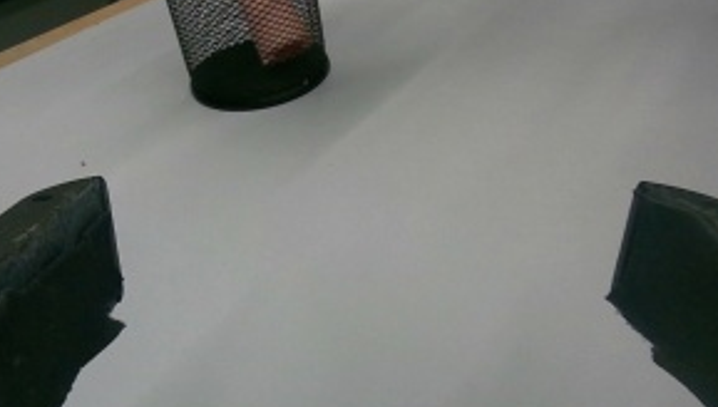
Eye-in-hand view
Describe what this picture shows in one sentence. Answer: Two dark gripper fingers are spread open above a white surface, with a black mesh holder containing something reddish-orange near the top of the view.
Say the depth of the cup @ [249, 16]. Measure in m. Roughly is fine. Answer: 0.27
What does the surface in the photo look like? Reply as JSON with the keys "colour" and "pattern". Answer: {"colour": "white", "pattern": "plain"}
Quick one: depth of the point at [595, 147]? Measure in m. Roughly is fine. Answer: 0.24
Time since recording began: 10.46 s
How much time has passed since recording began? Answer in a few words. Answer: 10.46 s
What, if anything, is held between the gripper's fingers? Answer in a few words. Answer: Nothing
